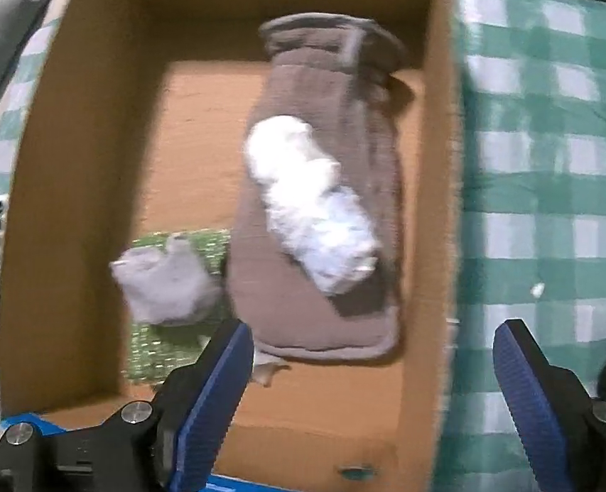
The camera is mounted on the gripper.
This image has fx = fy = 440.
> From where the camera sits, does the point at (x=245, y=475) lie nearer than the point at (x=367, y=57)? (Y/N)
Y.
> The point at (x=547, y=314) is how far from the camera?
0.255 m.
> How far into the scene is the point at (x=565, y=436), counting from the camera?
0.065 m.
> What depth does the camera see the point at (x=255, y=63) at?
0.301 m.
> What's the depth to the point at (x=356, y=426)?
0.268 m.
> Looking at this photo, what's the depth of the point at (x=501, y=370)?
0.104 m.
